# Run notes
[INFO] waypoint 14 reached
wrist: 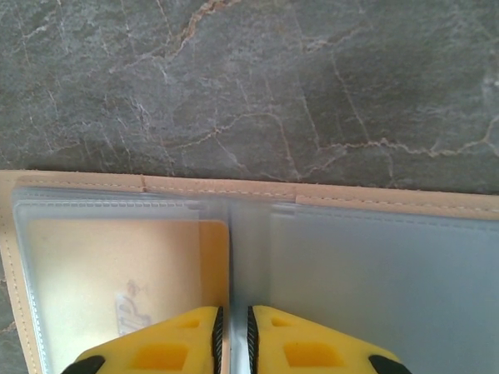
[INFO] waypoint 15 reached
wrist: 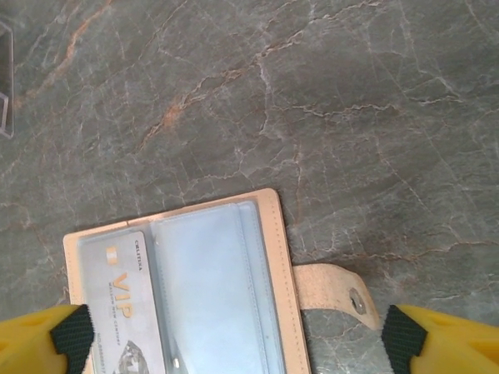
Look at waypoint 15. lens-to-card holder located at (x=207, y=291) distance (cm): 17.8
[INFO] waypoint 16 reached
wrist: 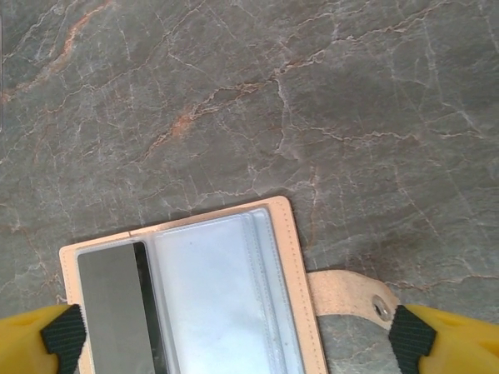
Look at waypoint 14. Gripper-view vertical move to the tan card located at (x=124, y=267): up
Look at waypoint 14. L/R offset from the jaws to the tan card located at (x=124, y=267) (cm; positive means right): -3.2
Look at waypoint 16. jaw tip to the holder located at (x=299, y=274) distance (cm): 7.7
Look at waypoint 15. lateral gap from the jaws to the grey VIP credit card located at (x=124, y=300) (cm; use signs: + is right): -6.9
